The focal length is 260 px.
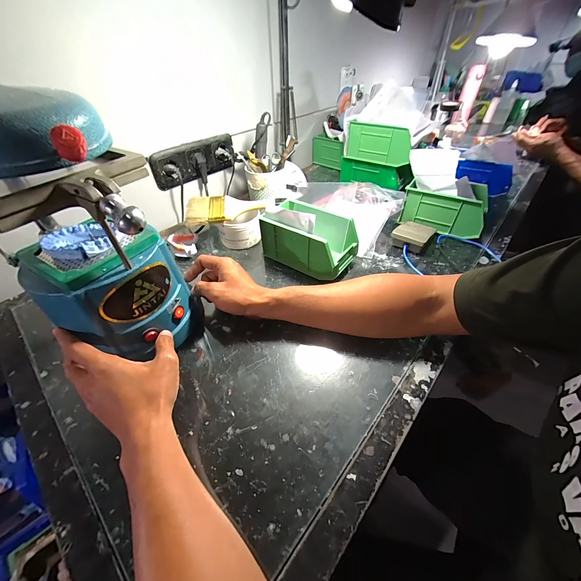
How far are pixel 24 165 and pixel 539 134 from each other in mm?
1273

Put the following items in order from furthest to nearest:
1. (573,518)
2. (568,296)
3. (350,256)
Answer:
1. (350,256)
2. (568,296)
3. (573,518)

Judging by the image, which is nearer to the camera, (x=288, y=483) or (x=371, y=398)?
(x=288, y=483)

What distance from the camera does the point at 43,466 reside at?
0.923ft

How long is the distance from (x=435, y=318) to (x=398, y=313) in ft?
0.152

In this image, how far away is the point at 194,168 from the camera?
627mm

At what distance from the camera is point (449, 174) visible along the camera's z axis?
1.659ft

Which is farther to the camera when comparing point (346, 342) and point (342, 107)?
point (342, 107)

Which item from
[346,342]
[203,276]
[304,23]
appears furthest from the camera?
[304,23]

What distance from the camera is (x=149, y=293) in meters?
0.316

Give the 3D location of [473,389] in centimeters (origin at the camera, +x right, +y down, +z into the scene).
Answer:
(71.0, 38.5, 101.5)

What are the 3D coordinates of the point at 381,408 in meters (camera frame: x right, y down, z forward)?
(0.110, 0.143, 0.317)

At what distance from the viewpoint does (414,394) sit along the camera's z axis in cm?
32.7

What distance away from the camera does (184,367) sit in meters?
0.360

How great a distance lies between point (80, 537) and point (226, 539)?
14.9 cm

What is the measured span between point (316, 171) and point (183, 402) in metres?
0.783

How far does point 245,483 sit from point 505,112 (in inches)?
64.44

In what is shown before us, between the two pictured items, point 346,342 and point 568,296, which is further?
point 346,342

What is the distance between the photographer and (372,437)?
294 millimetres

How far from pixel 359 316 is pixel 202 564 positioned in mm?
284

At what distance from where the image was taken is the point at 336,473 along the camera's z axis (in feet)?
0.887

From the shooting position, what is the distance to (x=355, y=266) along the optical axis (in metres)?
0.504

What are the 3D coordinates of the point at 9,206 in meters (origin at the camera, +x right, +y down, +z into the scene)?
(-0.210, -0.063, 0.195)
